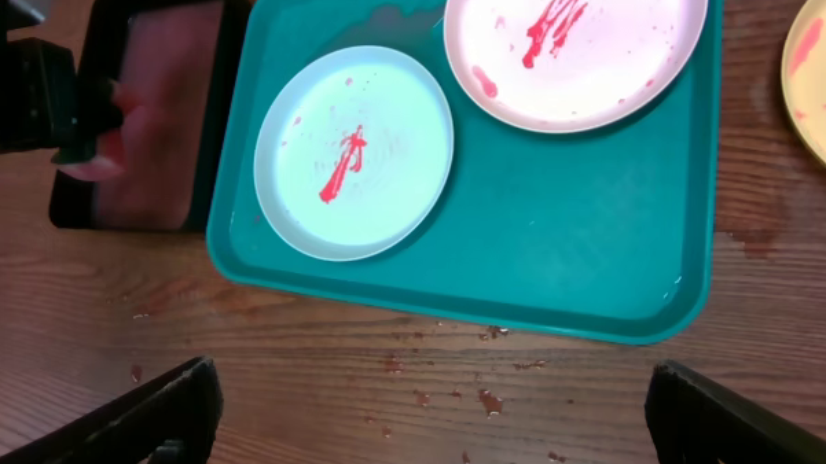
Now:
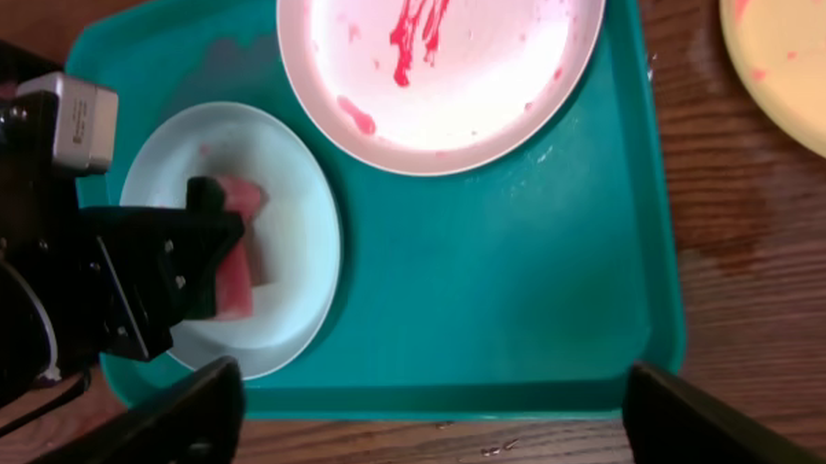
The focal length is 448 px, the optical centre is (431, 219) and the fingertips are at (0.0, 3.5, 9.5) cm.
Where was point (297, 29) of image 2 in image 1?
[458, 9]
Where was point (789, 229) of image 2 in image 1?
[803, 232]
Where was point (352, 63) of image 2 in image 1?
[492, 43]
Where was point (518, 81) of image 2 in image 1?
[617, 82]
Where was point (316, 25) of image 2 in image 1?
[471, 11]
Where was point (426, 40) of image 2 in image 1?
[555, 38]
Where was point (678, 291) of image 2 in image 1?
[709, 263]
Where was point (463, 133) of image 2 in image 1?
[565, 111]
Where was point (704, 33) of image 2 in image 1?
[765, 80]
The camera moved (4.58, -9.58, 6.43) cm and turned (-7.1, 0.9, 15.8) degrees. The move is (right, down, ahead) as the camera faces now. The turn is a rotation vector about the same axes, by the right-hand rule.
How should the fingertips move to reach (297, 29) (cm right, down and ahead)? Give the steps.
In image 1: (458, 9)
Lens distortion: small
Without the rotation = (458, 9) rotated by (7.1, -0.9, -15.8) degrees = (382, -61)
Shift in y = -61 - 29 = -90 px
Pixels from centre = -61 - 219 = -280 px
Depth = (focal length * move down - pixels from centre * move ahead) / shift = (448 * (-9.58) - (-280) * 6.43) / (-90) = (-4291.84 - (-1800.4)) / (-90) = -2491.44 / (-90) = 27.7 cm
Right of the camera = (x - centre x) * depth / focal length = (297 - 431) * 27.7 / 448 = -8.3 cm
Down from the camera = (y - centre y) * depth / focal length = (29 - 219) * 27.7 / 448 = -11.7 cm
From the fingertips = (right, down, depth) - fingertips = (-8.3, -11.7, 27.7) - (0.0, 3.5, 9.5) = (-8.3, -15.2, 18.2) cm
Would closing now pinch that exact spot? no
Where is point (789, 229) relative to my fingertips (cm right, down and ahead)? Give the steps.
In image 1: (803, 232)
Lens distortion: small
Without the rotation = (803, 232) rotated by (7.1, -0.9, -15.8) degrees = (780, 76)
Shift in y = 76 - 229 = -153 px
Pixels from centre = 76 - 219 = -143 px
Depth = (focal length * move down - pixels from centre * move ahead) / shift = (448 * (-9.58) - (-143) * 6.43) / (-153) = (-4291.84 - (-919.49)) / (-153) = -3372.35 / (-153) = 22.0 cm
Right of the camera ≈ 17.8 cm
Down from the camera ≈ 0.5 cm
From the fingertips = (right, down, depth) - fingertips = (17.8, 0.5, 22.0) - (0.0, 3.5, 9.5) = (17.8, -3.0, 12.5) cm
Would closing now pinch that exact spot? no
